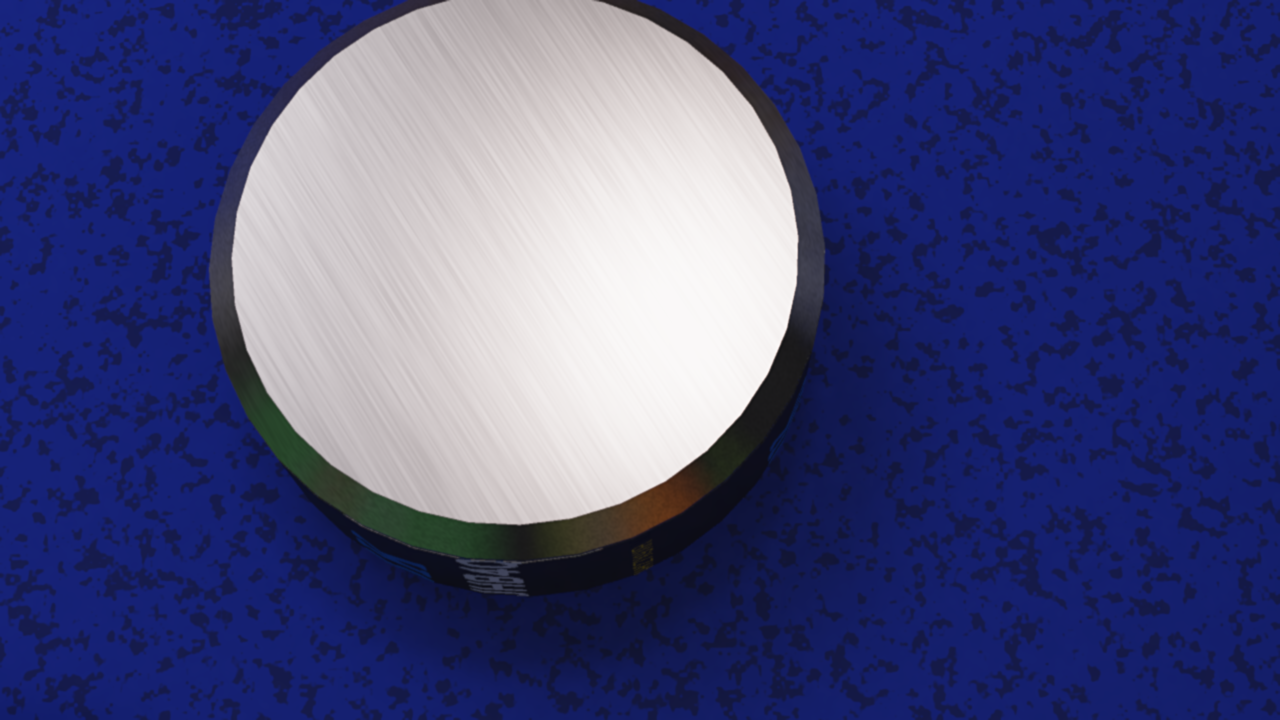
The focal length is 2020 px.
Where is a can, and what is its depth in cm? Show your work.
Location: (520, 287)
Opposite edges: (211, 298), (823, 298)
Apparent size = 823 − 211 = 612 px
Physical size ≈ 8.4 cm
Depth = focal length × physical size ÷ apparent size = 2020 × 8.4 ÷ 612 = 27.7 cm
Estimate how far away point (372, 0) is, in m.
0.324
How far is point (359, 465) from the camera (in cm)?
26.6
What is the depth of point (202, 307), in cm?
31.0
